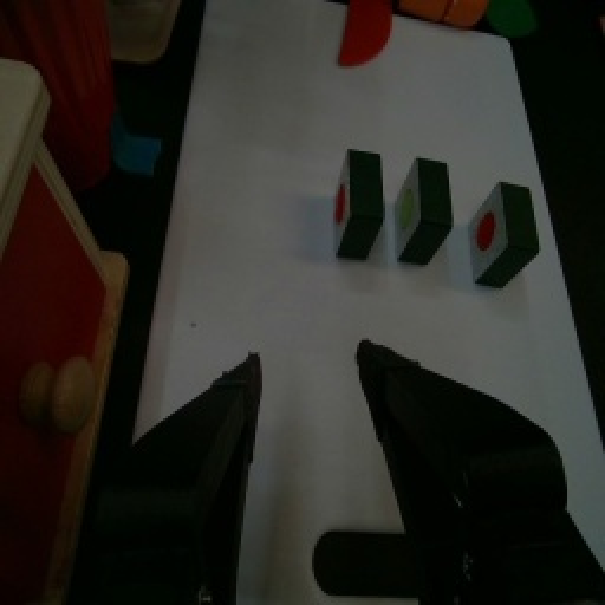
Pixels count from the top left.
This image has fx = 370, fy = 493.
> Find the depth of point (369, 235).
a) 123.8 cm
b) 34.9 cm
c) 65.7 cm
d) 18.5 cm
d
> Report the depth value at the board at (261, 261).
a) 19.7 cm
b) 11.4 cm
a
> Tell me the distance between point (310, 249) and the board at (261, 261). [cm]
2.8 cm
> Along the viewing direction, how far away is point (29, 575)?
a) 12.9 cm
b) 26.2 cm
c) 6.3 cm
a
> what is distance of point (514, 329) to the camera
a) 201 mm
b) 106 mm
a
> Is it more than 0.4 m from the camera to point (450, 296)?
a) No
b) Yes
a
